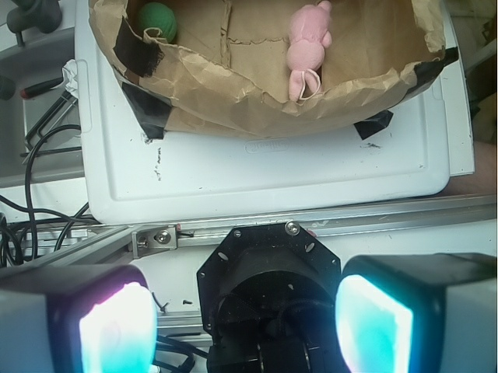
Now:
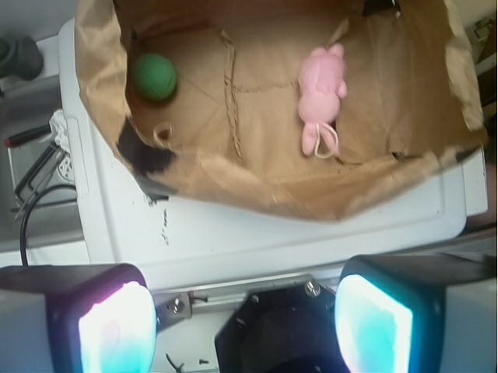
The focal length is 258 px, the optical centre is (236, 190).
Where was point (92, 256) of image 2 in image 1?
[90, 189]
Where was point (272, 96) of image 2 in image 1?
[264, 49]
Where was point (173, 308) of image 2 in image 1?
[159, 238]
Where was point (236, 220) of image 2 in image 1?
[224, 160]
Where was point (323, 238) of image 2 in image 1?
[305, 183]
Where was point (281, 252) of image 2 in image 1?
[265, 192]
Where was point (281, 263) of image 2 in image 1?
[264, 203]
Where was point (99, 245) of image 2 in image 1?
[97, 178]
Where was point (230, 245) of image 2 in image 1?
[217, 184]
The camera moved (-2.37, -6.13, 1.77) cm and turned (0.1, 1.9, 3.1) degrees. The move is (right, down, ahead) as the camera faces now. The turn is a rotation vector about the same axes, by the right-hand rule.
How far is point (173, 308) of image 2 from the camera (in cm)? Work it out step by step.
In image 1: (159, 238)
Lens distortion: small
With the camera's turn undone = (159, 238) rotated by (-0.1, -1.9, -3.1) degrees = (152, 243)
Parallax in y = 243 - 308 = -65 px
Pixels from centre = 243 - 190 = 53 px
Depth = (focal length · move down - pixels from centre · move ahead) / parallax = (258 · (-6.13) - 53 · 1.77) / (-65) = (-1581.54 - 93.81) / (-65) = -1675.35 / (-65) = 25.8 cm
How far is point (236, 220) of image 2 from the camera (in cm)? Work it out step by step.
In image 1: (224, 160)
Lens distortion: small
With the camera's turn undone = (224, 160) rotated by (-0.1, -1.9, -3.1) degrees = (214, 161)
Parallax in y = 161 - 220 = -59 px
Pixels from centre = 161 - 190 = -29 px
Depth = (focal length · move down - pixels from centre · move ahead) / parallax = (258 · (-6.13) - (-29) · 1.77) / (-59) = (-1581.54 - (-51.33)) / (-59) = -1530.21 / (-59) = 25.9 cm
